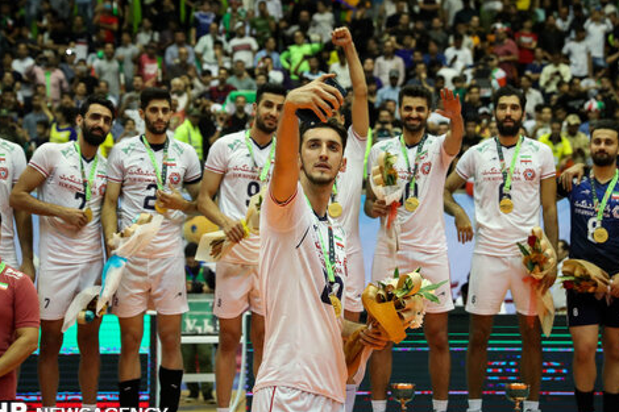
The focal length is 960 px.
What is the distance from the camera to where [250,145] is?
754 cm

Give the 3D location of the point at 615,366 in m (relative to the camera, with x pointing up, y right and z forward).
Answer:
(-1.27, 2.41, 7.48)

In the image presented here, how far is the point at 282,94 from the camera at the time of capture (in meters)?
7.34

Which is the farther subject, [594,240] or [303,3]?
[303,3]

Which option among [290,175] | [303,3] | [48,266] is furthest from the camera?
[303,3]

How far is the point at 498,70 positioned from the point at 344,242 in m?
13.5

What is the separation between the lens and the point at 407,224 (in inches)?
299

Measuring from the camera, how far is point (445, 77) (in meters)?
17.2

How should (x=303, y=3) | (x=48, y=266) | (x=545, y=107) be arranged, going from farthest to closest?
1. (x=303, y=3)
2. (x=545, y=107)
3. (x=48, y=266)

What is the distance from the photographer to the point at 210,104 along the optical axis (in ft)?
52.8

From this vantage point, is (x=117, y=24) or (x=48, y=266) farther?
(x=117, y=24)

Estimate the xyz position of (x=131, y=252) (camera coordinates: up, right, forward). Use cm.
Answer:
(-34, -133, 716)

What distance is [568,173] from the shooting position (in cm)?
772

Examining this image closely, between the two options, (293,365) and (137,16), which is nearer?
(293,365)

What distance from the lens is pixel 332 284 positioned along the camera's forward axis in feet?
14.7

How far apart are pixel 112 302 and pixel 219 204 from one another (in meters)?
1.14

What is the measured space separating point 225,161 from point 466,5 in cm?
1359

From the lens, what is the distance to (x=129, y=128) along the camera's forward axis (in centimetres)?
1521

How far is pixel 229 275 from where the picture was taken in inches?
291

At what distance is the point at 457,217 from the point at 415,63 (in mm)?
10317

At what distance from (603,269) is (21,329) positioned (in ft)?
14.4

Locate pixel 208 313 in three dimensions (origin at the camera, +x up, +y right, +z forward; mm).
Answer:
(-1119, -1043, 9933)

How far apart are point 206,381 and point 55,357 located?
122 inches
